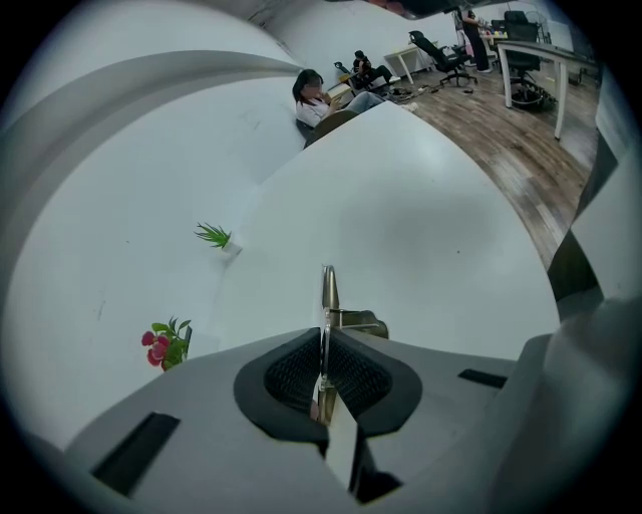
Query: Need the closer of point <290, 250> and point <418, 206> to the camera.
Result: Going with point <418, 206>.
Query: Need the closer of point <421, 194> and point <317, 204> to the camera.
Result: Going with point <421, 194>.
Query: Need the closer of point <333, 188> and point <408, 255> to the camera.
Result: Going with point <408, 255>.
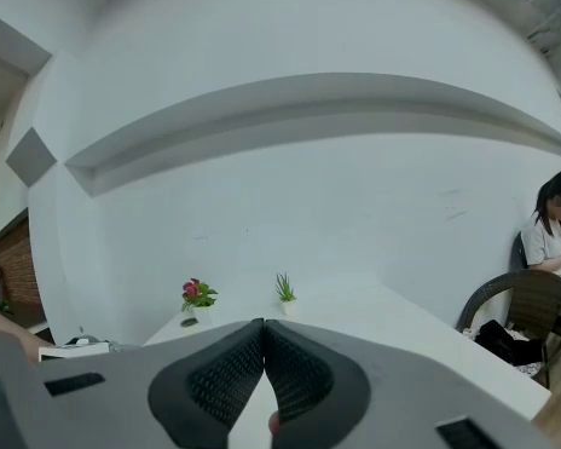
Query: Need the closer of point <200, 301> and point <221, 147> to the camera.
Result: Going with point <200, 301>.
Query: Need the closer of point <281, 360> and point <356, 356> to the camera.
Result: Going with point <356, 356>.
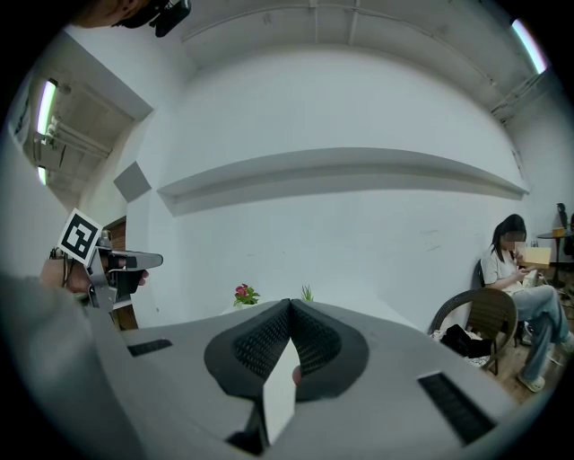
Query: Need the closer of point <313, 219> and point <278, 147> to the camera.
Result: Going with point <278, 147>.
